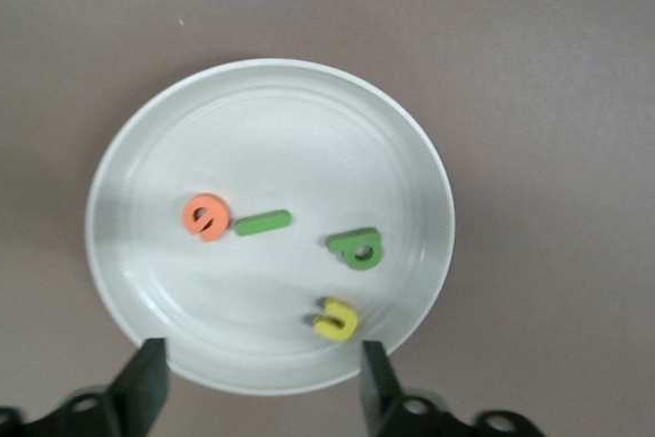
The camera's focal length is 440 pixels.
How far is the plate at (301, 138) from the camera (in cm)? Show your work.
Physical size: about 19.8 cm
Edge pixels: (86, 226), (454, 226)
Apparent size = 454 - 86 = 368 px
Depth = focal length * physical size / apparent size = 440 * 19.8 / 368 = 23.7 cm
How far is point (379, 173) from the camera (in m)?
0.249
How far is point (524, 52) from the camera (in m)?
0.240
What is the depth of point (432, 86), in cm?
24.3
